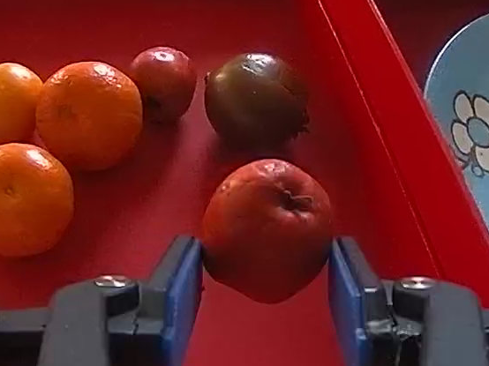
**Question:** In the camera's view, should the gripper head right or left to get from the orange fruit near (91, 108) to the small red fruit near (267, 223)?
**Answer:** right

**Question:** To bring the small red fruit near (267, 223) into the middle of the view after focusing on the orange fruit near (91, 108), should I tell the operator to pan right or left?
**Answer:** right

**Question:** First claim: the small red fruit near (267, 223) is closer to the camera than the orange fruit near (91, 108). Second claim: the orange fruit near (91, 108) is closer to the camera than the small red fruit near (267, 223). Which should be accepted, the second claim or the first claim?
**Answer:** the first claim

